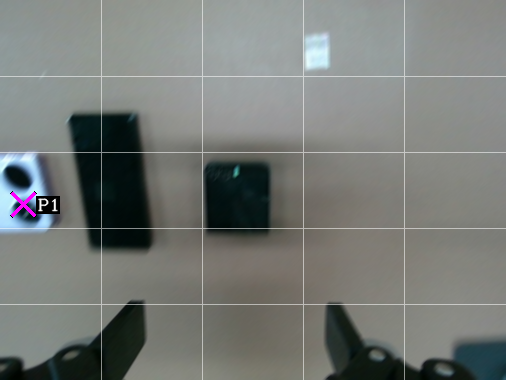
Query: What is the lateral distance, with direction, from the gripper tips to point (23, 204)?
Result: left by 0.25 m
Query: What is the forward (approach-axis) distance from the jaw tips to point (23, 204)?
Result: 0.18 m
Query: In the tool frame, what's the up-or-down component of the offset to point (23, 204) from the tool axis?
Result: up by 0.03 m
